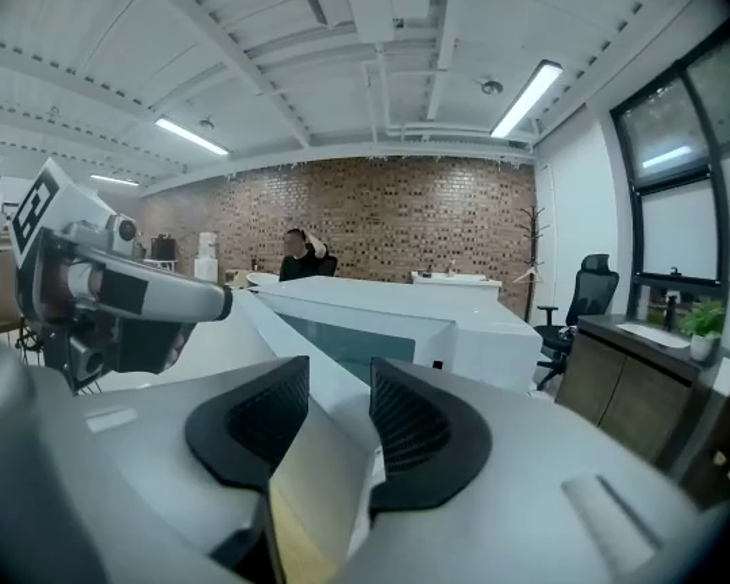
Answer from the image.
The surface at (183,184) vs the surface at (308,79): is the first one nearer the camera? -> No
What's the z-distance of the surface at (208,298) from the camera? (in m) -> 0.10 m or so.
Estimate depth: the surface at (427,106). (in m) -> Estimated at 1.80 m.
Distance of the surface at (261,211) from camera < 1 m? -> No
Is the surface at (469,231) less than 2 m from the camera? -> No
